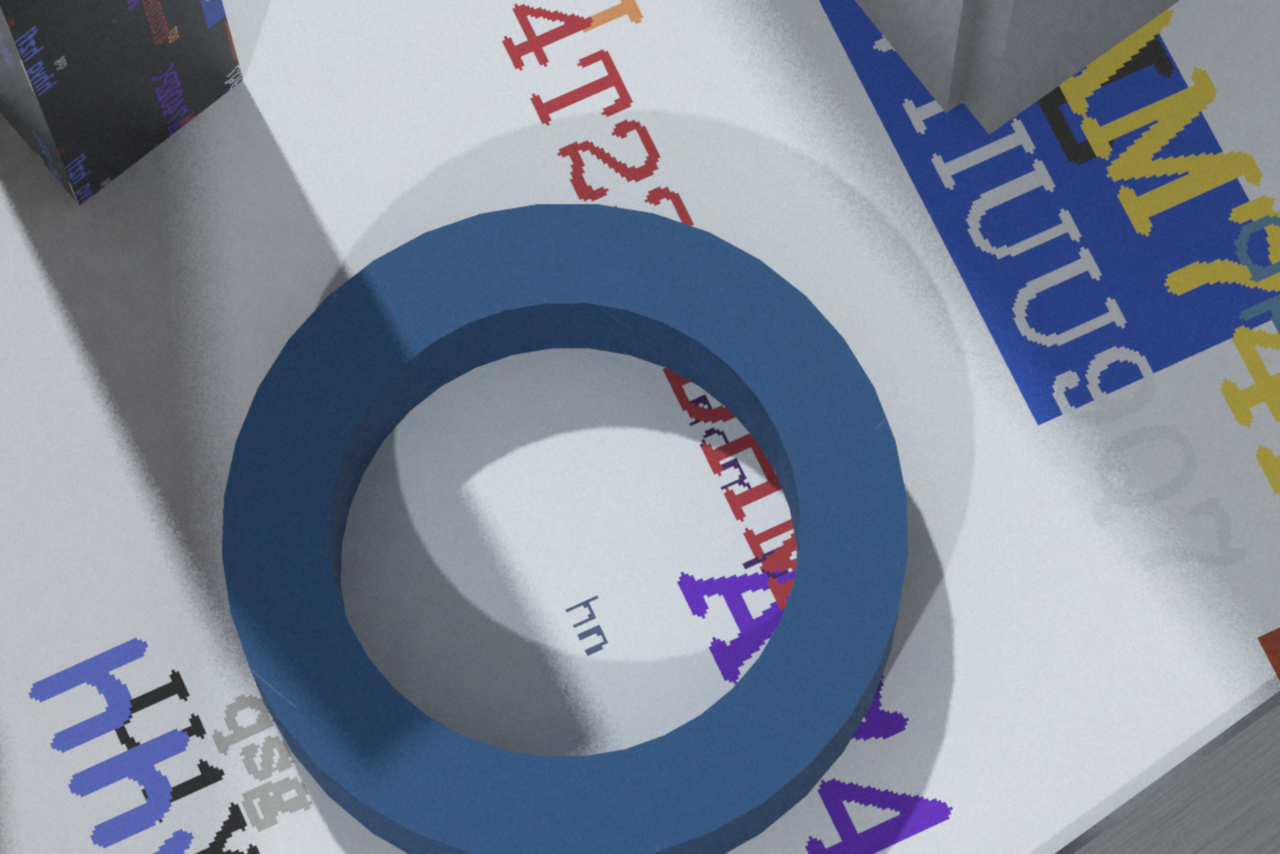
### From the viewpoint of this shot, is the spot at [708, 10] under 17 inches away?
Nope.

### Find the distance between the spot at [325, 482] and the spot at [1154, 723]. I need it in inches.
About 5.6 inches.

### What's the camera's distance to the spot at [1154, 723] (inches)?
About 28.1 inches.

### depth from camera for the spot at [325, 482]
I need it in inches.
About 27.6 inches.

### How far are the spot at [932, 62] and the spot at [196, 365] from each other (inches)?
About 5.3 inches.

